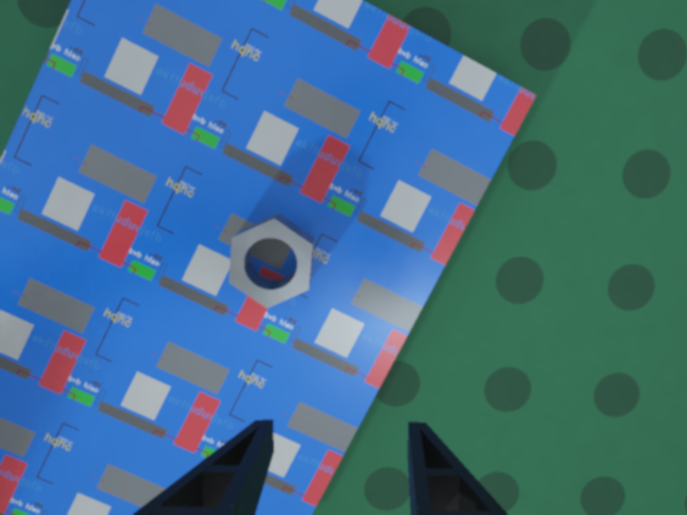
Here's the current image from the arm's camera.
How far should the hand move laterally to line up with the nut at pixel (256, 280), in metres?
0.031 m to the left

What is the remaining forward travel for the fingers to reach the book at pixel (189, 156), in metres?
Roughly 0.063 m

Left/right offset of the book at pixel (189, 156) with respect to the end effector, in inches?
2.1 in to the left

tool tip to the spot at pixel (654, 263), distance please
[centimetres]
Roughly 14.9 cm

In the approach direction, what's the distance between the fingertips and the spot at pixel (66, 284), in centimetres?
Roughly 6.1 cm

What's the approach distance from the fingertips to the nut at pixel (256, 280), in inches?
Roughly 2.2 in

